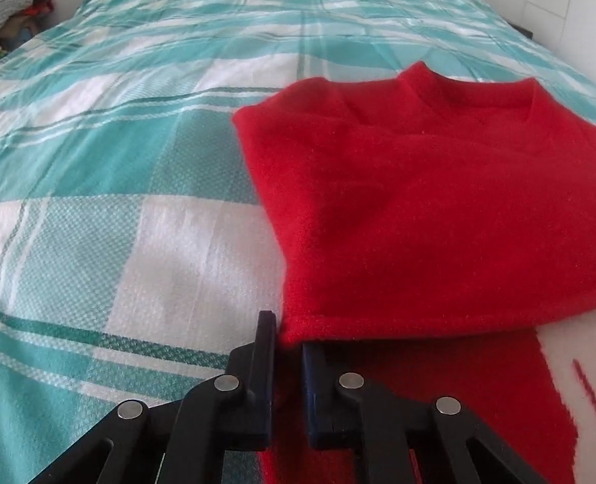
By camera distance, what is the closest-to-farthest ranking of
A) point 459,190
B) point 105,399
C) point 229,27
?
point 105,399, point 459,190, point 229,27

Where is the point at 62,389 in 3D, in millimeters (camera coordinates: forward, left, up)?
(85, 89, -57)

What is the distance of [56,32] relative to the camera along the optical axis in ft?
2.08

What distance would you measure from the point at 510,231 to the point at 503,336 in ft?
0.17

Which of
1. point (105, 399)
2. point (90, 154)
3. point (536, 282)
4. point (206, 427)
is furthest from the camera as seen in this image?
point (90, 154)

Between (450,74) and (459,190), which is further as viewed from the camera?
(450,74)

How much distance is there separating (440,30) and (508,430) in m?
0.56

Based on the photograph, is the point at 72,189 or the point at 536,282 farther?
the point at 72,189

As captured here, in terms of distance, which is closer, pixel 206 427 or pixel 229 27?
pixel 206 427

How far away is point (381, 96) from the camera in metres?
0.19

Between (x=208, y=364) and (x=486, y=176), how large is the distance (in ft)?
0.51

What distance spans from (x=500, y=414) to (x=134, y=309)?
145 mm

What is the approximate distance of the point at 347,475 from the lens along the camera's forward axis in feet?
0.25

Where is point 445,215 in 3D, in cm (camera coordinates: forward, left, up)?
(12.7, -6.5, 1.1)

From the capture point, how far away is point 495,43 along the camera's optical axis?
390 mm

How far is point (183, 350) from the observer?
0.10 m

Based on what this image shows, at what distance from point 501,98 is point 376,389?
0.874 feet

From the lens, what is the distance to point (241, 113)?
0.520ft

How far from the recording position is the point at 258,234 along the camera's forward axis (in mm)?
137

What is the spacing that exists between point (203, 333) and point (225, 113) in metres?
0.13

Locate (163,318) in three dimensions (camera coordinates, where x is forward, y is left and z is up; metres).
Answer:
(0.111, 0.051, -0.029)

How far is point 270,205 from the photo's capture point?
13.6 cm

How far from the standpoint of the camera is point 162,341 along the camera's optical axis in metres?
0.10
